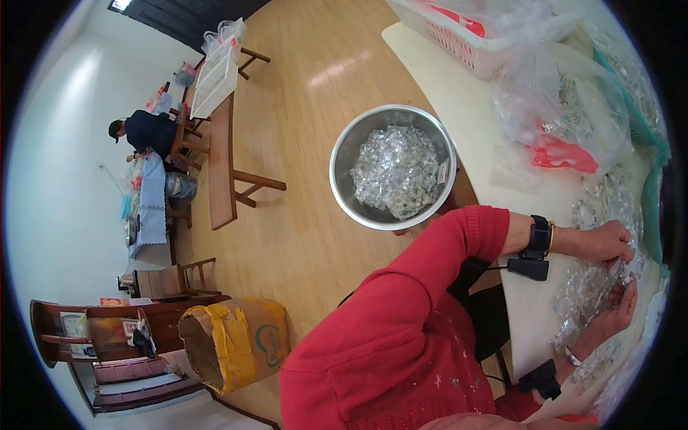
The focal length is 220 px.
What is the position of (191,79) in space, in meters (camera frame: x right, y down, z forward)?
(-3.582, -3.175, 3.528)

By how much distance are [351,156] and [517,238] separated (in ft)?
1.919

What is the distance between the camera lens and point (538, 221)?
21.0cm

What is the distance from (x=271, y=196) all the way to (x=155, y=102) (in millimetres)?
2381

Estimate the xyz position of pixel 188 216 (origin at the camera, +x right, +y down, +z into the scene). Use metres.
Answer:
(-1.951, 0.040, 2.275)

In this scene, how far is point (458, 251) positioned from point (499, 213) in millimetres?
82

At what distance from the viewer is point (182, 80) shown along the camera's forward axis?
10.424 ft

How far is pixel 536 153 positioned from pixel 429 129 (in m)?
0.424

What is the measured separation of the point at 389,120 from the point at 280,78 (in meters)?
1.738

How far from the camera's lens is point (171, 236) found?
7.687 feet

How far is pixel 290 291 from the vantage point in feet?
4.741

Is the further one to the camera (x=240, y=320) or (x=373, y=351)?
(x=240, y=320)

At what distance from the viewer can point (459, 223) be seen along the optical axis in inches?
10.19

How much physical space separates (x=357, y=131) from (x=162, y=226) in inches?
84.68

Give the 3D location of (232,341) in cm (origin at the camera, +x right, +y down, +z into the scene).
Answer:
(-59.8, 69.3, 92.9)

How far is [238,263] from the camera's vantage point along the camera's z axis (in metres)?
1.732

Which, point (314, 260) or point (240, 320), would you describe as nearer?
point (240, 320)

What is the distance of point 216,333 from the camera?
890 mm

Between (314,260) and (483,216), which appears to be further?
(314,260)

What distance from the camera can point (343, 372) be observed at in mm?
133

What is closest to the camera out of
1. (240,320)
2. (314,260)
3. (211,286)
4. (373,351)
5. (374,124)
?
(373,351)

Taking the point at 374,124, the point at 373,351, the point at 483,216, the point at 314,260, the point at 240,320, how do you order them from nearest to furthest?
the point at 373,351, the point at 483,216, the point at 374,124, the point at 240,320, the point at 314,260

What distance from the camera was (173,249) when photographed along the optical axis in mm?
2339
